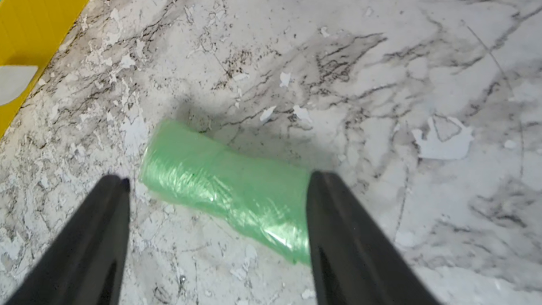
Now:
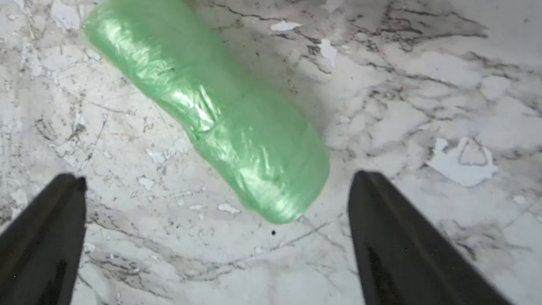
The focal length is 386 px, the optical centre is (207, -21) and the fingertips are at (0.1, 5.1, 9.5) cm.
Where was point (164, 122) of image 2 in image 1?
[231, 237]
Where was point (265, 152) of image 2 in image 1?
[271, 201]
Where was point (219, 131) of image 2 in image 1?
[236, 202]
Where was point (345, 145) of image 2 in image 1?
[355, 178]
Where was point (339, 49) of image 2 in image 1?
[306, 107]
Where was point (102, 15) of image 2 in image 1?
[146, 164]
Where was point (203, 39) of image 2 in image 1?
[210, 148]
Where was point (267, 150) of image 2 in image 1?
[272, 199]
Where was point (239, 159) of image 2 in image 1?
[259, 218]
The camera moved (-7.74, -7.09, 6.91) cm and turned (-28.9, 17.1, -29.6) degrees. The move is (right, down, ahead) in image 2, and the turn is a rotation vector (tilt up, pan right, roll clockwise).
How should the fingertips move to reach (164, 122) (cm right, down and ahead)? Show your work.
In image 1: (231, 237)
Lens distortion: small
With the camera's turn undone = (231, 237) rotated by (28.9, -17.1, 29.6) degrees = (50, -21)
Parallax in y = -21 - 122 = -143 px
Pixels from centre = -21 - (-21) = 0 px
Depth = (focal length * move down - pixels from centre * move ahead) / parallax = (386 * (-7.09) - 0 * 6.91) / (-143) = (-2736.74 - 0) / (-143) = -2736.74 / (-143) = 19.1 cm
Right of the camera ~ -2.1 cm
Down from the camera ~ 6.6 cm
From the fingertips = (right, down, depth) - fingertips = (-2.1, 6.6, 19.1) - (0.1, 5.1, 9.5) = (-2.2, 1.5, 9.6) cm
If I closed now, would that point be between the fingertips? no
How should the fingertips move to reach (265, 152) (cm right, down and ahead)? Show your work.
In image 1: (271, 201)
Lens distortion: small
With the camera's turn undone = (271, 201) rotated by (28.9, -17.1, 29.6) degrees = (98, -31)
Parallax in y = -31 - 152 = -183 px
Pixels from centre = -31 - (-21) = -10 px
Depth = (focal length * move down - pixels from centre * move ahead) / parallax = (386 * (-7.09) - (-10) * 6.91) / (-183) = (-2736.74 - (-69.1)) / (-183) = -2667.64 / (-183) = 14.6 cm
Right of the camera ~ 2.2 cm
Down from the camera ~ 6.1 cm
From the fingertips = (right, down, depth) - fingertips = (2.2, 6.1, 14.6) - (0.1, 5.1, 9.5) = (2.1, 1.0, 5.1) cm
If I closed now, would that point be between the fingertips? no
